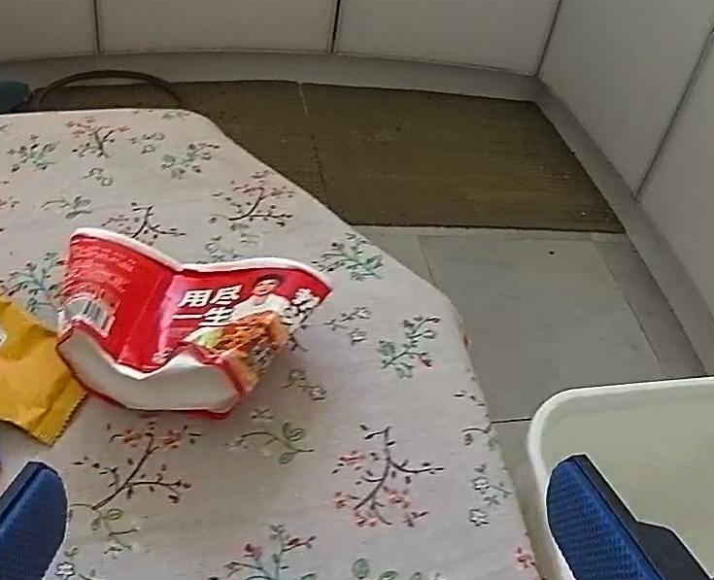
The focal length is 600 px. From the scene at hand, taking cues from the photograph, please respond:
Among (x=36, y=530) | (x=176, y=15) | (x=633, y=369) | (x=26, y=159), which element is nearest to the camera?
(x=36, y=530)

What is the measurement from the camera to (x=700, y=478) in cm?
40.5

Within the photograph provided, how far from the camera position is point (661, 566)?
0.243 feet

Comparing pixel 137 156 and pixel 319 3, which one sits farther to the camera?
pixel 319 3

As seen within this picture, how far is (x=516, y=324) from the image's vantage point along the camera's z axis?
74.8cm

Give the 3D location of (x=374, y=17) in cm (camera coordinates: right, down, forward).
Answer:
(3.7, -47.1, 96.2)

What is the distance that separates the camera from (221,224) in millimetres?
395

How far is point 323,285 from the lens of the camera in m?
0.31

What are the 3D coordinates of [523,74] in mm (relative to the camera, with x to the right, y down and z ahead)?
(330, -420, 1093)

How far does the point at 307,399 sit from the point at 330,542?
7.9 cm

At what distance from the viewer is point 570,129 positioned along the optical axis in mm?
1063

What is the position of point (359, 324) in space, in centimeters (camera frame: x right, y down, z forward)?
(0.2, 2.0, 35.3)

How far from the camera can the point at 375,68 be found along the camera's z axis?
105.7 cm

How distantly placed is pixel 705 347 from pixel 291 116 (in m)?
0.75

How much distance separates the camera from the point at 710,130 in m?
0.66

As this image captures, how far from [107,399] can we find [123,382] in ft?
0.13

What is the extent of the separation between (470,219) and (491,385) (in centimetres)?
29.1

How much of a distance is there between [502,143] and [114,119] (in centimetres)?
76.2

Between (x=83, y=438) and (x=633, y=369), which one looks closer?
(x=83, y=438)

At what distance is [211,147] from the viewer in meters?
0.45

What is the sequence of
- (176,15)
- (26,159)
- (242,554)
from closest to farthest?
(242,554)
(26,159)
(176,15)

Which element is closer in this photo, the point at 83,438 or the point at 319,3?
the point at 83,438

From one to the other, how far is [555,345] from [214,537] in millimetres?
581
